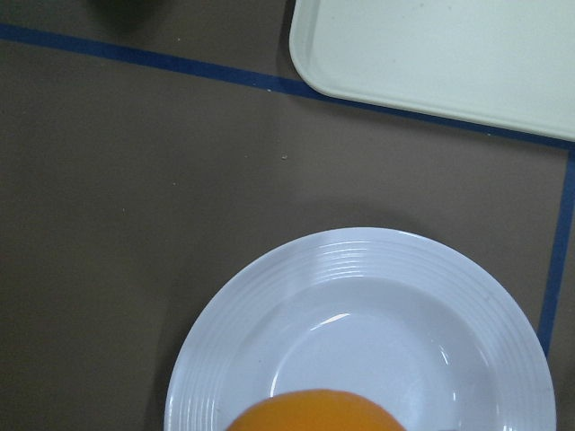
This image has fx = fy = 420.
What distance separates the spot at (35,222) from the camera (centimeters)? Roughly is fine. 27 centimeters
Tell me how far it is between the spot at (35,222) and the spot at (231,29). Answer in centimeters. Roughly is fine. 18 centimeters
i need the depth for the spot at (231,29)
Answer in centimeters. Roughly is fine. 28 centimeters
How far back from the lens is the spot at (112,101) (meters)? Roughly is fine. 0.27 meters
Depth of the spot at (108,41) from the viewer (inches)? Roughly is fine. 11 inches
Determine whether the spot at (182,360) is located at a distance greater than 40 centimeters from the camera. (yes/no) no
